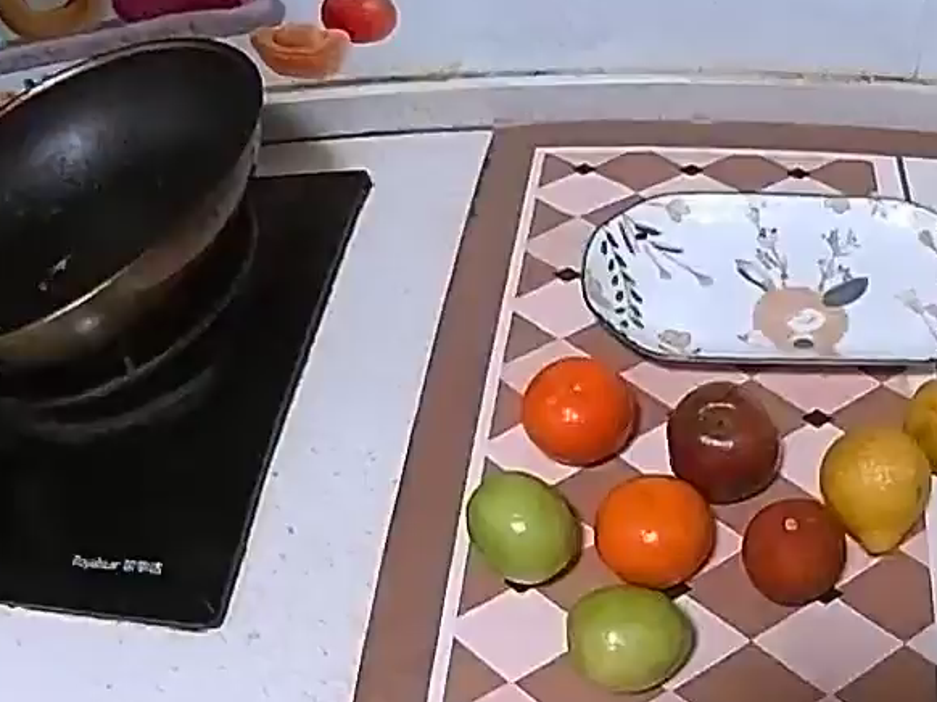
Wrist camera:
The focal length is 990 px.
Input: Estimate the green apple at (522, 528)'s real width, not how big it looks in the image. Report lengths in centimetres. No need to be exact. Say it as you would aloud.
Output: six centimetres
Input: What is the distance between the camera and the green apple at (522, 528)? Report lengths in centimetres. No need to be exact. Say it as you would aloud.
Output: fifty-one centimetres
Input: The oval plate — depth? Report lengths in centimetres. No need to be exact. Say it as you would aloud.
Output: sixty-six centimetres
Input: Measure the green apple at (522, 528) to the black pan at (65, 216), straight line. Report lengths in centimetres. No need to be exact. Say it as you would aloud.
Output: forty-six centimetres
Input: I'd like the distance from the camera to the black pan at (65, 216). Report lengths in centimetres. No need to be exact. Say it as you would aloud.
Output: sixty-six centimetres
